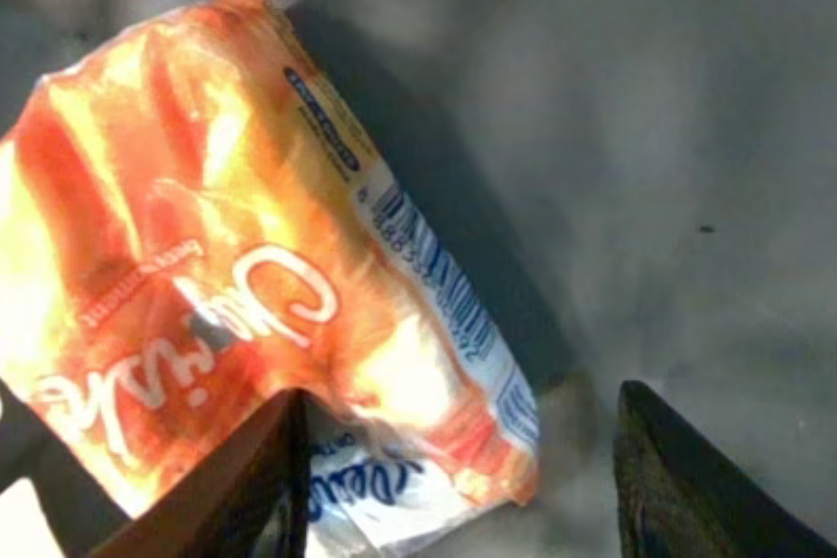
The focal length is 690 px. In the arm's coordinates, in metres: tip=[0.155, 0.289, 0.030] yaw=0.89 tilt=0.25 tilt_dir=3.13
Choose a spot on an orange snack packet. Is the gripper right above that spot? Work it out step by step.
Orange snack packet: pixel (193, 284)
Going straight down, the gripper lands at: (460, 421)
Gap right in the image ≈ -0.029 m
Gap up in the image ≈ 0.026 m
Image right, in the arm's axes = (cos(yaw), sin(yaw)) = (cos(0.89), sin(0.89)) = (0.629, 0.777)
Image up, in the arm's axes = (-sin(yaw), cos(yaw)) = (-0.777, 0.629)
Move = gap right · image right + gap up · image up = -0.029 · (0.629, 0.777) + 0.026 · (-0.777, 0.629) = (-0.038, -0.006) m
Target = tip + move = (0.155, 0.289) + (-0.038, -0.006) = (0.117, 0.283) m
Length of the move = √((-0.038)² + (-0.006)²) = 0.038 m
Lined up (within 0.02 m)? 0.038 ≥ 0.02, so no
